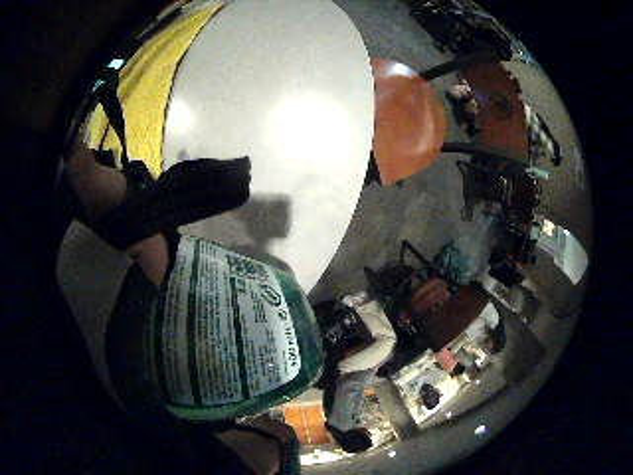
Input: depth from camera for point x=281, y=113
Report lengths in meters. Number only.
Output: 0.102
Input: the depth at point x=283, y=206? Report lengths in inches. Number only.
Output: 5.2
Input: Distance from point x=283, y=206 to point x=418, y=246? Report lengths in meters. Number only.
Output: 1.490
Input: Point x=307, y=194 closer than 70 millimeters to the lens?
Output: No.
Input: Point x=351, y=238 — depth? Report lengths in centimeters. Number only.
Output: 101.1
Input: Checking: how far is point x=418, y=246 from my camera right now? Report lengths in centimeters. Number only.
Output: 125.9
